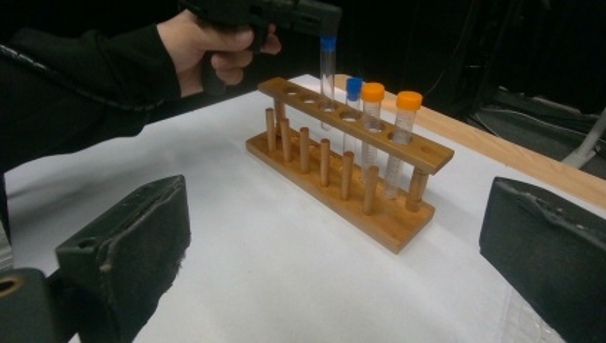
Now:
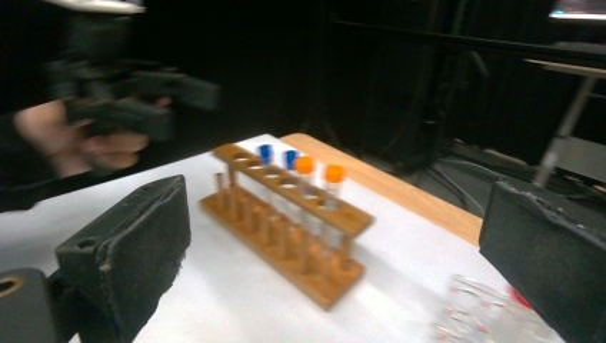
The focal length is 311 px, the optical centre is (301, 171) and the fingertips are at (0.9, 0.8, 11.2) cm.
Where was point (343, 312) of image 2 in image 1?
[415, 254]
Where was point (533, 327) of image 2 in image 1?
out of view
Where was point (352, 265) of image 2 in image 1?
[421, 205]
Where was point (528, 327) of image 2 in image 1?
out of view
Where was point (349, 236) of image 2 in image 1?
[425, 172]
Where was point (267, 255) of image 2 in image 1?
[325, 195]
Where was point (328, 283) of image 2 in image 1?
[396, 224]
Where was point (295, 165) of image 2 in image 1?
[359, 92]
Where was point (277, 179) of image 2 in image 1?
[336, 112]
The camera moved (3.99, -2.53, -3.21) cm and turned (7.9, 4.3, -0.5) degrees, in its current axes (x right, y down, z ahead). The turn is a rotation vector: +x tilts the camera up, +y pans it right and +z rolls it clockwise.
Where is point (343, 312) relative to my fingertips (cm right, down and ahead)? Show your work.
Same point in image 1: (415, 254)
Lens distortion: small
Corrected for the turn = (415, 254) rotated by (-7.9, -4.3, 0.5) degrees = (393, 300)
Shift in x = 393 - 343 = 50 px
Pixels from centre = 393 - 301 = 92 px
Depth = (focal length * move right - pixels from centre * move ahead) / shift = (311 * 3.99 - 92 * (-3.21)) / 50 = (1240.89 - (-295.32)) / 50 = 1536.21 / 50 = 30.7 cm
Right of the camera = (x - centre x) * depth / focal length = (343 - 301) * 30.7 / 311 = 4.1 cm
Down from the camera = (y - centre y) * depth / focal length = (312 - 171) * 30.7 / 311 = 13.9 cm
From the fingertips = (right, down, depth) - fingertips = (4.1, 13.9, 30.7) - (0.9, 0.8, 11.2) = (3.2, 13.1, 19.5) cm
Would the fingertips close on that exact spot? no
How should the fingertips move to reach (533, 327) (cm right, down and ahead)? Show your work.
Same point in image 1: out of view, so can't triangulate
Estimated depth ~ 22.8 cm
Right of the camera ~ 17.2 cm
Down from the camera ~ 11.6 cm
From the fingertips = (right, down, depth) - fingertips = (17.2, 11.6, 22.8) - (0.9, 0.8, 11.2) = (16.3, 10.8, 11.6) cm
Would the fingertips close on that exact spot? no
